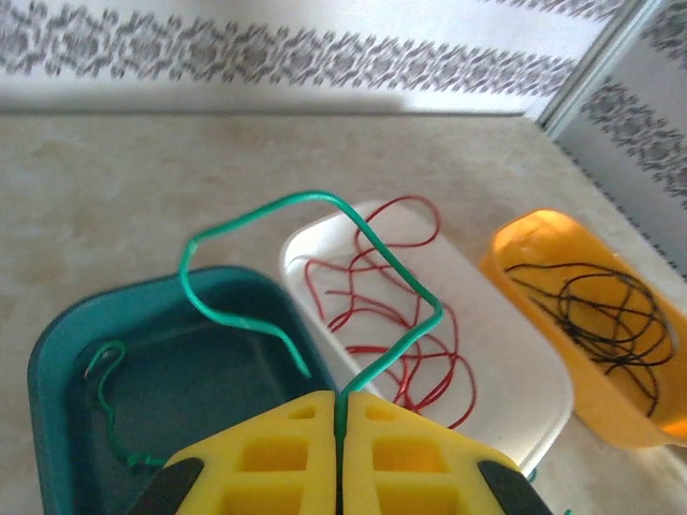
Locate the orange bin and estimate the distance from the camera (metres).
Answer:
(601, 412), 0.358 metres

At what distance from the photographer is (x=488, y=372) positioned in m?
0.388

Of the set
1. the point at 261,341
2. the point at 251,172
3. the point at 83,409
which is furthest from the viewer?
the point at 251,172

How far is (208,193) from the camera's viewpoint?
1.437 ft

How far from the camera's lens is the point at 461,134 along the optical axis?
654mm

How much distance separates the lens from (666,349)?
0.421 meters

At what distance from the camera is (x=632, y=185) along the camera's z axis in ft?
2.282

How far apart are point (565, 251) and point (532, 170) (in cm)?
20.9

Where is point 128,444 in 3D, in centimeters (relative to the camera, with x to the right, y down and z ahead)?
(-13.8, 12.2, 27.7)

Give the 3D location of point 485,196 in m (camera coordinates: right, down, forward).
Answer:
(0.202, -0.087, 0.571)

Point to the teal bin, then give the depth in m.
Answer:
[43,355], 0.240 m

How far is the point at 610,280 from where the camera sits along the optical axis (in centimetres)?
46.0

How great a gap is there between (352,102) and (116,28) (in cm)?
30.6

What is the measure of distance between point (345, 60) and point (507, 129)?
0.323m

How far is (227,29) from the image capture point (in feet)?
1.507

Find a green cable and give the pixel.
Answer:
(312, 197)

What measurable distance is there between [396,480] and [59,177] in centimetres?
44.7

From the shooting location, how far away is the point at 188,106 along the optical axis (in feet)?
1.683

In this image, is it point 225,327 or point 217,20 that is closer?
point 225,327

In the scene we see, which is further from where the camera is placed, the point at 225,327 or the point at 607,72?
the point at 607,72
